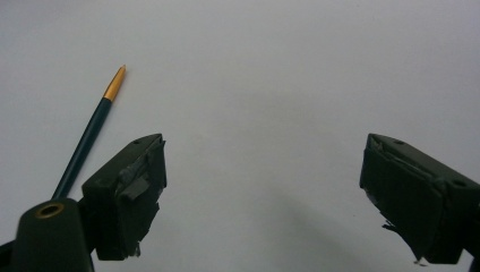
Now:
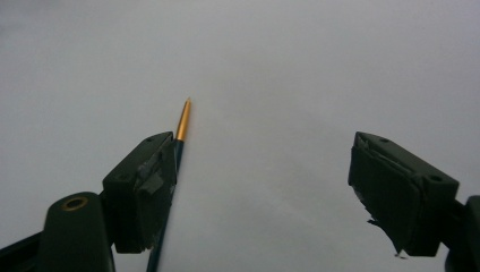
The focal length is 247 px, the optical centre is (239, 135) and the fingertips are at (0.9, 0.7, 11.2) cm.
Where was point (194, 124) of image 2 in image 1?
[126, 87]
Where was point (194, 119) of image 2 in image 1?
[127, 83]
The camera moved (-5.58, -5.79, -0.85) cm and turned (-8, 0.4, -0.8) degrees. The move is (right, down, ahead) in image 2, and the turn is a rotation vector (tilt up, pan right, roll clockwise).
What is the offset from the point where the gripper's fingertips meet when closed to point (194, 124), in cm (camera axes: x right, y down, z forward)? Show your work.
Same point in image 1: (126, 87)
Lens distortion: small
With the camera's turn undone = (126, 87) rotated by (8, -0.4, 0.8) degrees = (120, 48)
Disparity in y = 48 - 124 = -76 px
Pixels from centre = 48 - 135 = -87 px
Depth = (focal length * move down - pixels from centre * move ahead) / disparity = (247 * (-5.79) - (-87) * (-0.85)) / (-76) = (-1430.13 - 73.95) / (-76) = -1504.08 / (-76) = 19.8 cm
Right of the camera = (x - centre x) * depth / focal length = (194 - 239) * 19.8 / 247 = -3.6 cm
Down from the camera = (y - centre y) * depth / focal length = (124 - 135) * 19.8 / 247 = -0.9 cm
Offset = (right, down, depth) - fingertips = (-3.6, -0.9, 19.8) - (0.9, 0.7, 11.2) = (-4.5, -1.6, 8.6) cm
Between the fingers? no
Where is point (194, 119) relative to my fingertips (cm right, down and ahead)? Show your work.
Same point in image 1: (127, 83)
Lens distortion: small
With the camera's turn undone = (127, 83) rotated by (8, -0.4, 0.8) degrees = (121, 44)
Disparity in y = 44 - 119 = -75 px
Pixels from centre = 44 - 135 = -91 px
Depth = (focal length * move down - pixels from centre * move ahead) / disparity = (247 * (-5.79) - (-91) * (-0.85)) / (-75) = (-1430.13 - 77.35) / (-75) = -1507.48 / (-75) = 20.1 cm
Right of the camera = (x - centre x) * depth / focal length = (194 - 239) * 20.1 / 247 = -3.7 cm
Down from the camera = (y - centre y) * depth / focal length = (119 - 135) * 20.1 / 247 = -1.3 cm
Offset = (right, down, depth) - fingertips = (-3.7, -1.3, 20.1) - (0.9, 0.7, 11.2) = (-4.6, -2.0, 8.9) cm
Between the fingers? no
